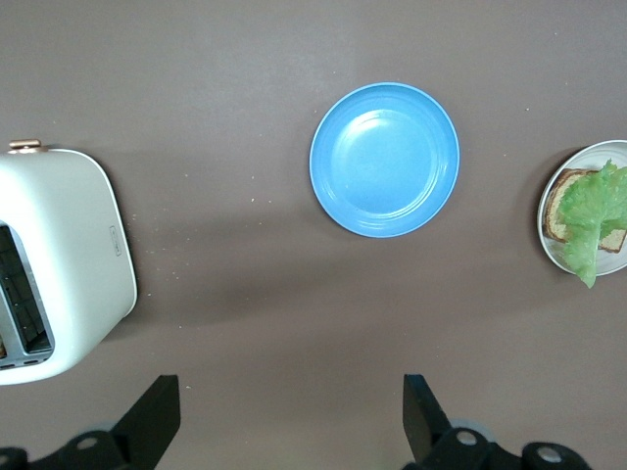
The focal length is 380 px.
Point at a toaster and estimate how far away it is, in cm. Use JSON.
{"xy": [69, 286], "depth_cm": 36.5}
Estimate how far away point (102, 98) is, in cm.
46.3
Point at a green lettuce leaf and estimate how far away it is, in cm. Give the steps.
Pixel: (593, 206)
Edge pixels: (592, 173), (592, 286)
Apparent size = 286 - 173 = 113 px
Actual size ≈ 15.3 cm
Distance = focal length × actual size / apparent size = 380 × 15.3 / 113 = 51.5 cm
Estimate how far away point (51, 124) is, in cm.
46.5
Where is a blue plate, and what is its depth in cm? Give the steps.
Pixel: (384, 159)
Edge pixels: (384, 83), (384, 237)
Apparent size = 237 - 83 = 154 px
Actual size ≈ 19.8 cm
Distance = focal length × actual size / apparent size = 380 × 19.8 / 154 = 48.9 cm
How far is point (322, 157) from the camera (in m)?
0.492
